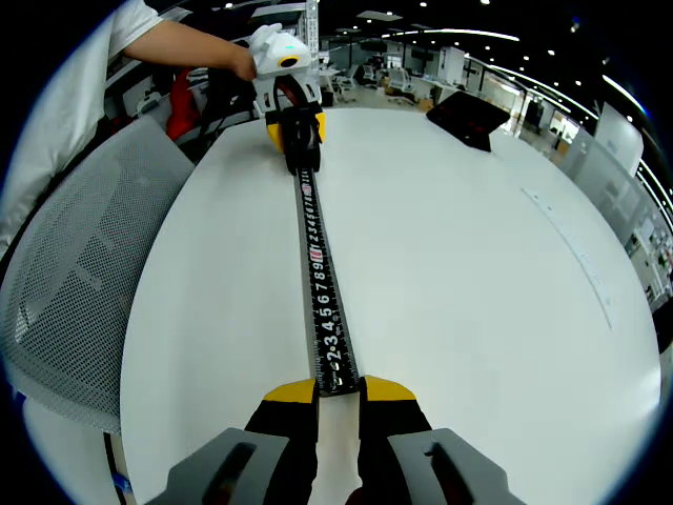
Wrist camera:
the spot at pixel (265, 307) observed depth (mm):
159
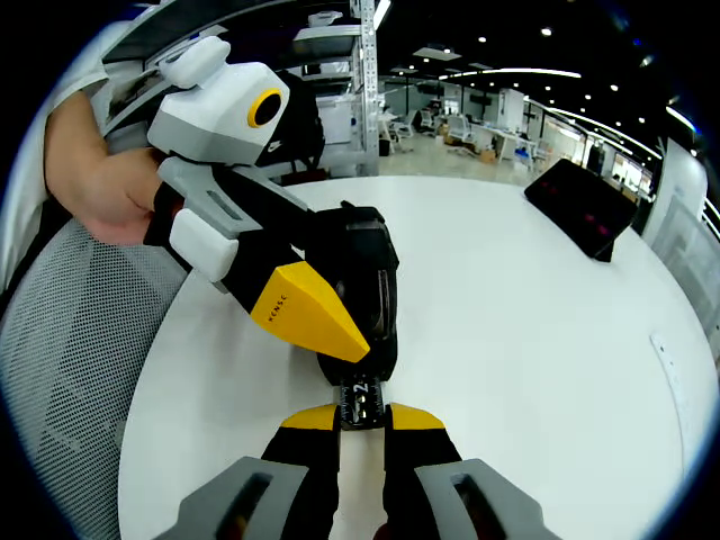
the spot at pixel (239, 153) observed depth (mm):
110
